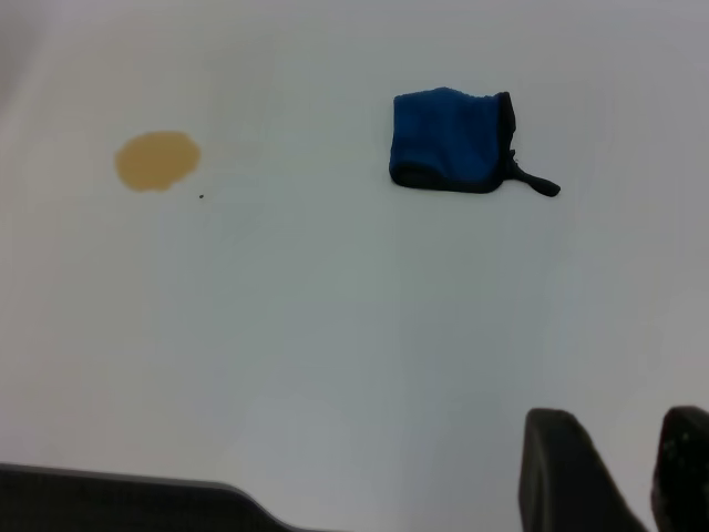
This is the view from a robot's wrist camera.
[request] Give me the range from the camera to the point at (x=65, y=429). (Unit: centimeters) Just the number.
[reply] 49.5
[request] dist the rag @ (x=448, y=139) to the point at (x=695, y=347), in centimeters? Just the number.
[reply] 26.7
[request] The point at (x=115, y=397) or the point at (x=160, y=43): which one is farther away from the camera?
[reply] point at (x=160, y=43)
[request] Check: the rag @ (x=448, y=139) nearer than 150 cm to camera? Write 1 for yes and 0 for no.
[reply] 1
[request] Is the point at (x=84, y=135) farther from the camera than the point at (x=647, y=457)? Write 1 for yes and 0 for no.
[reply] 1
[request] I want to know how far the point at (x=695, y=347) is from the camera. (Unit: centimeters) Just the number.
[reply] 52.2
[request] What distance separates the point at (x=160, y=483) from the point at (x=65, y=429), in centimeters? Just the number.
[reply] 8.2
